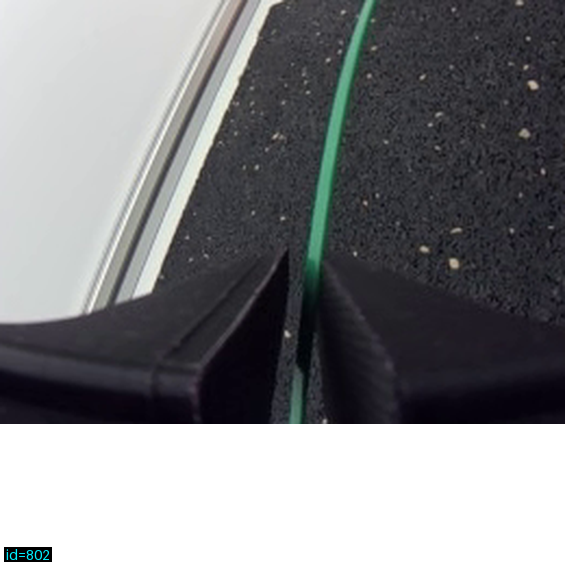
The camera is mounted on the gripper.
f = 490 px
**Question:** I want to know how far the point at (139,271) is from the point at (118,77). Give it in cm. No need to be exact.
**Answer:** About 23 cm apart.

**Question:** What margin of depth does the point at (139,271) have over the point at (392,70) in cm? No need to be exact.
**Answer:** The gap is 23 cm.

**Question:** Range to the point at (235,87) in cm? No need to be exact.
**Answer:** It's about 49 cm away.

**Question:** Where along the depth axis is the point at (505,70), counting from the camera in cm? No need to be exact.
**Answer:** Maybe 22 cm.

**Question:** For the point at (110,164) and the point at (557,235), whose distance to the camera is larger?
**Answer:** The point at (110,164), by depth.

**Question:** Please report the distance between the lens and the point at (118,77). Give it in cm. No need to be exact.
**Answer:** Around 55 cm.

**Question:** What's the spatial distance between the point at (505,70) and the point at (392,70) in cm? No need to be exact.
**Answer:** Roughly 9 cm in a straight line.

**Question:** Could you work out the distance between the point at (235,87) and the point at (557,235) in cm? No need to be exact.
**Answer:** 38 cm

